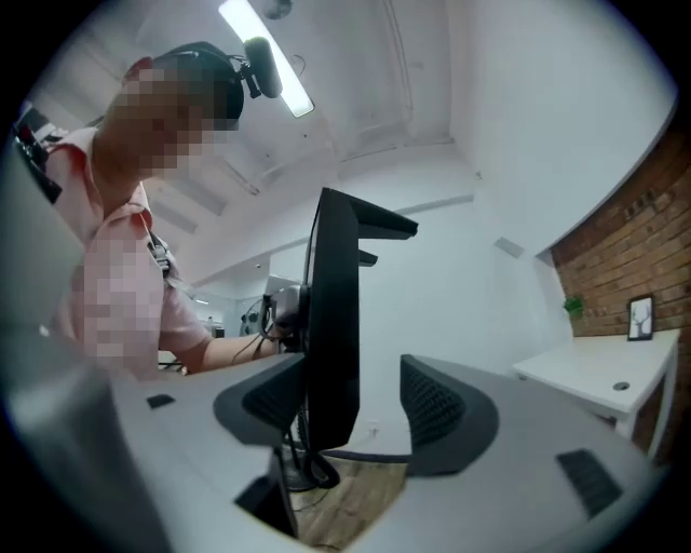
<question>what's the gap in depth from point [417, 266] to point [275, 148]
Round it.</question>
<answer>0.6 metres</answer>
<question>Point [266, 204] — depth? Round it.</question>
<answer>2.2 metres</answer>
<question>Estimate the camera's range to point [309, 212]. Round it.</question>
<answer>1.8 metres</answer>
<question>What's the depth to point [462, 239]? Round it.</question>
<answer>1.2 metres</answer>
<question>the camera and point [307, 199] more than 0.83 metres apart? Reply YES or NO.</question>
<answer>YES</answer>
